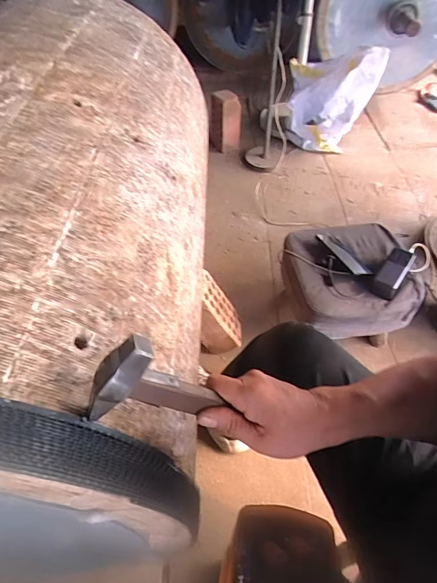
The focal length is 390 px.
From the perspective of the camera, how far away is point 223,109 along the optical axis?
60.24 inches

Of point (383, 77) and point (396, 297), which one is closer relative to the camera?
point (396, 297)

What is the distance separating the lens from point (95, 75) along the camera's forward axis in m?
0.612

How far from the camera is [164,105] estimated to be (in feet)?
2.374

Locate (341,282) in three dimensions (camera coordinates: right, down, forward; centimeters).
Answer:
(28.8, -2.1, 92.2)

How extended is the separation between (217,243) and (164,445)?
0.955 m

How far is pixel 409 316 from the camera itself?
913 mm

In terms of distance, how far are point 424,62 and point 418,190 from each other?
28.80 inches

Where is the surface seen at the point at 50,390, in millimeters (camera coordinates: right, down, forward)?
(-137, 81, 320)

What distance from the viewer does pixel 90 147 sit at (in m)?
0.513

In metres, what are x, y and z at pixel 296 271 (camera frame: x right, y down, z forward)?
(0.187, -0.047, 0.939)

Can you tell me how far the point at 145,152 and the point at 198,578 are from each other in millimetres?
765

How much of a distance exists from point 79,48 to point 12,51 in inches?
4.11

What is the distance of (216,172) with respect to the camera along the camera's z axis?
1.528 m

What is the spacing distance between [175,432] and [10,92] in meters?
0.474

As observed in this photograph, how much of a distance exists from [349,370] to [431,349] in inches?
25.78

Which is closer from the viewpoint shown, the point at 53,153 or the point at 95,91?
the point at 53,153

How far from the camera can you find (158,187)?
0.588 metres

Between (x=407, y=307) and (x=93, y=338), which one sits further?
(x=407, y=307)

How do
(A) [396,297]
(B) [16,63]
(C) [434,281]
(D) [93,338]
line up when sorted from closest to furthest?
(D) [93,338] → (B) [16,63] → (A) [396,297] → (C) [434,281]

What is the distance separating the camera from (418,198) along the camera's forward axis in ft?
4.765

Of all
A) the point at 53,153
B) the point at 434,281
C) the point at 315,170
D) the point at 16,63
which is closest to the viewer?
the point at 53,153

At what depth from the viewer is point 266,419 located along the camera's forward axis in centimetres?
36.3
